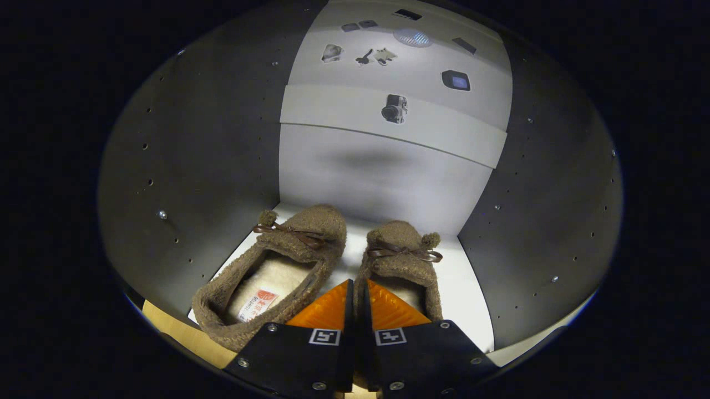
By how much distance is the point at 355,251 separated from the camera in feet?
0.79

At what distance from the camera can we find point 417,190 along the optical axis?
25.9 cm

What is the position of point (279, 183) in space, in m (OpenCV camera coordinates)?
(-0.134, -0.044, 0.281)

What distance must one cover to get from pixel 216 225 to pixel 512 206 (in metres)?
0.35

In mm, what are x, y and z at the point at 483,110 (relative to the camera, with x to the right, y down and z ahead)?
(178, -159, 178)

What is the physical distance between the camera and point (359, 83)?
184 millimetres

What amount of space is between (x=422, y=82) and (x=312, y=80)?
0.15 m

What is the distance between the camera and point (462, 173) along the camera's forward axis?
234 millimetres

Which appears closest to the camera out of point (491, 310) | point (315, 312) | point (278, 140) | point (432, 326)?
point (432, 326)

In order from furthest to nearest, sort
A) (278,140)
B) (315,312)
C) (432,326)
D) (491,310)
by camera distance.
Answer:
(278,140) > (491,310) > (315,312) > (432,326)

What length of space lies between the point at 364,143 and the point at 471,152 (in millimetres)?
155

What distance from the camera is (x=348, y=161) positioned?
24.6 centimetres

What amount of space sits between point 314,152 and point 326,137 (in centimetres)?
3.1

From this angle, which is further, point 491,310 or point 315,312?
point 491,310

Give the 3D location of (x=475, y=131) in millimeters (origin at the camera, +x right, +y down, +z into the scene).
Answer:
(163, -122, 196)

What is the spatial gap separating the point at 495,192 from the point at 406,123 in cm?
17.2

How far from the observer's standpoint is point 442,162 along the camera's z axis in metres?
0.23

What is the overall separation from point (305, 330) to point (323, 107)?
0.26 m

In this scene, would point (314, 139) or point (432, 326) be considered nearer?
point (432, 326)

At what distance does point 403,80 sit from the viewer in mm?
177

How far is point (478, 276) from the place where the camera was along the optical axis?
0.21 metres

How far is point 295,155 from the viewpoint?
248mm
